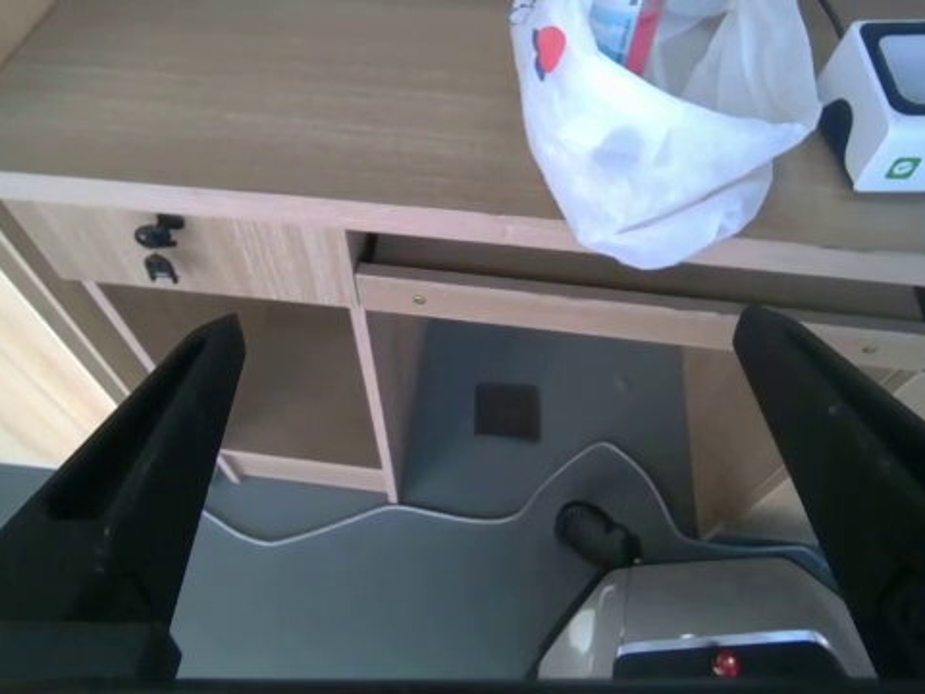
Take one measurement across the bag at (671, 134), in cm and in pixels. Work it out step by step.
True size: about 15.8 cm
Opposite edges: (528, 134), (806, 134)
Apparent size = 806 - 528 = 278 px
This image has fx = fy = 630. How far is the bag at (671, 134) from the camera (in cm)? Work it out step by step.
Depth = focal length * true size / apparent size = 630 * 15.8 / 278 = 35.8 cm
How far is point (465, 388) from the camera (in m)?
1.093
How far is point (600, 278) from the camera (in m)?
0.526
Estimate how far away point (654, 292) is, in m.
0.529
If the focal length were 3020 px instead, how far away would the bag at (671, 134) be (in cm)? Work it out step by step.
Depth = focal length * true size / apparent size = 3020 * 15.8 / 278 = 171.6 cm
